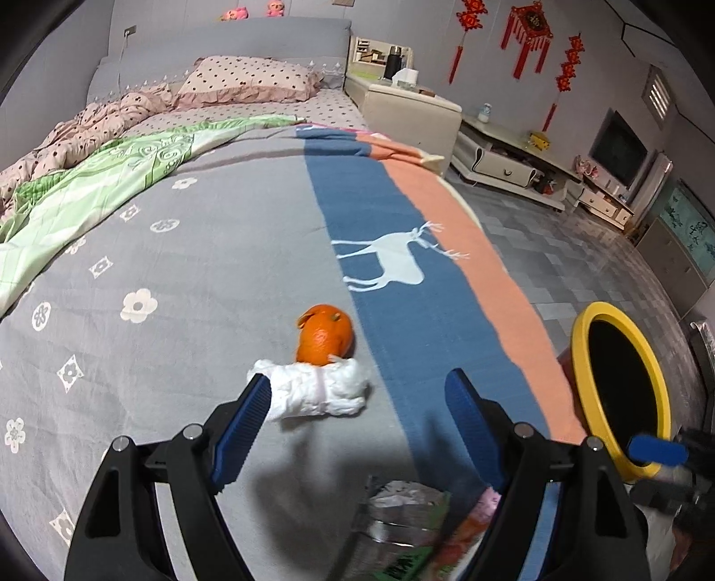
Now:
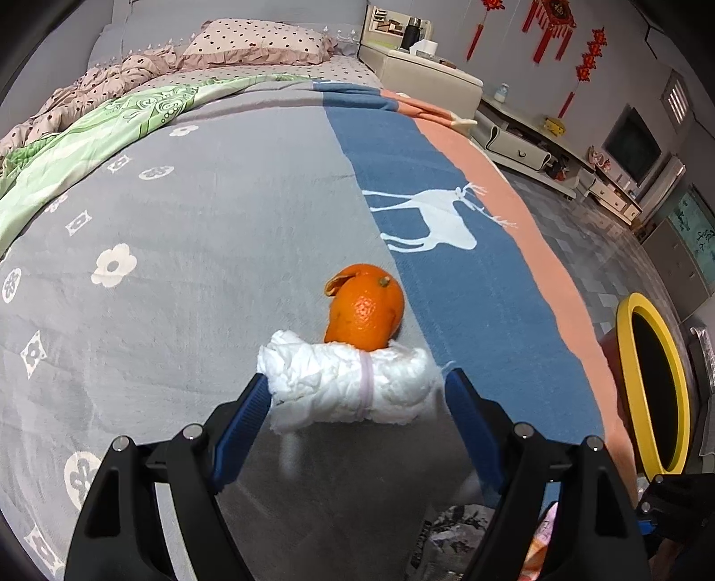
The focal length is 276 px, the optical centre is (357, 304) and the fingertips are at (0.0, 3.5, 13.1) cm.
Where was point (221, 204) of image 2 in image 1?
[221, 255]
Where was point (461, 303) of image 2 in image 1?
[404, 328]
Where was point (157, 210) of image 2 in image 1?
[170, 260]
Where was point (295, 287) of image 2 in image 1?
[278, 321]
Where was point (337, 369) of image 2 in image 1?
[301, 378]
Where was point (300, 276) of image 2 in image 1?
[282, 313]
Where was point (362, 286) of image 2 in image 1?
[318, 321]
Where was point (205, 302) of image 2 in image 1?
[212, 334]
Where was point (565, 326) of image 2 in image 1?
[509, 340]
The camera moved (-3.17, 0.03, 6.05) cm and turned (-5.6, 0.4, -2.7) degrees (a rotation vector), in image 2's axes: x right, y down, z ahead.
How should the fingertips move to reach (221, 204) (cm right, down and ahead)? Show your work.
Match in image 1: (221, 255)
Lens distortion: too large to triangulate
Depth by eye ~ 20.8 cm
Right of the camera ~ -11.8 cm
Down from the camera ~ -8.8 cm
Offset = (right, down, depth) - fingertips = (-11.8, -8.8, 20.8) - (0.0, 3.5, 13.1) = (-11.8, -12.3, 7.7) cm
If I closed now, would that point be between the fingertips? no
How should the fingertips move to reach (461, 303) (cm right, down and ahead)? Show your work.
Match in image 1: (404, 328)
Lens distortion: small
With the camera's turn undone = (404, 328) rotated by (5.6, -0.4, 2.7) degrees = (401, 303)
Shift in x = 401 - 461 = -60 px
Pixels from centre = 401 - 357 = 44 px
Depth = (focal length * move right - pixels from centre * move ahead) / shift = (276 * (-3.17) - 44 * 6.05) / (-60) = (-874.92 - 266.2) / (-60) = -1141.12 / (-60) = 19.0 cm
Right of the camera ~ 7.5 cm
Down from the camera ~ -0.1 cm
Offset = (right, down, depth) - fingertips = (7.5, -0.1, 19.0) - (0.0, 3.5, 13.1) = (7.5, -3.6, 5.9) cm
If I closed now, would that point be between the fingertips? no
